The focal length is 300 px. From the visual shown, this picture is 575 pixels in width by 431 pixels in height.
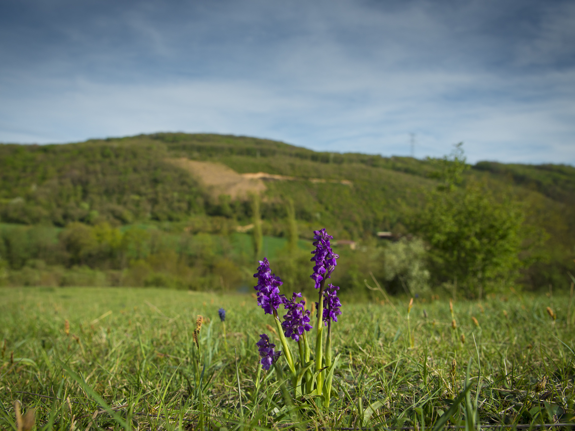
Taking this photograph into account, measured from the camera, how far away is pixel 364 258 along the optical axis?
89.5 ft

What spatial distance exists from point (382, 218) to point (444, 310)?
2203 inches

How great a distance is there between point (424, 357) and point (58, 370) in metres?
2.49

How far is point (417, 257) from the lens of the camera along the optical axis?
22468 millimetres

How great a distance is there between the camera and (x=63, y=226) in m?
57.0

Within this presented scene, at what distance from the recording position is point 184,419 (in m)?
1.46

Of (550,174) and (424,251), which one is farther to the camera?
(550,174)

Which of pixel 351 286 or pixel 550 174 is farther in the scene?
pixel 550 174

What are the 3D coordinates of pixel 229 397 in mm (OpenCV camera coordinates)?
(-337, 1054, 1736)

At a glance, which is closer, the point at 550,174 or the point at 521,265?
the point at 521,265

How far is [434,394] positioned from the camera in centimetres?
157

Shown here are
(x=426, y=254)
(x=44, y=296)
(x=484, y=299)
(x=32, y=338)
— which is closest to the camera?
(x=32, y=338)

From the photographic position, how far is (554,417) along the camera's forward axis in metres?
1.46

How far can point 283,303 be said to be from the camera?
1470 millimetres

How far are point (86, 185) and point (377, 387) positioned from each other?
8434 centimetres

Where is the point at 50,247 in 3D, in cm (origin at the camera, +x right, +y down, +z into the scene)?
(-3479, 465, 4310)

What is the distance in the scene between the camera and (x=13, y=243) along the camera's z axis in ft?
138

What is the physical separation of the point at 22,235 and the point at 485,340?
5628 cm

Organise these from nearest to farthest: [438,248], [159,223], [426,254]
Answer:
[438,248]
[426,254]
[159,223]

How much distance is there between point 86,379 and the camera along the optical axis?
6.24ft

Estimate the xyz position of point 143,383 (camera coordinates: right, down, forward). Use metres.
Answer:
(-0.88, 1.03, 1.82)

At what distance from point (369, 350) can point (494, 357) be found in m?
0.95

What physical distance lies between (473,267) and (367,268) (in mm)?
9693
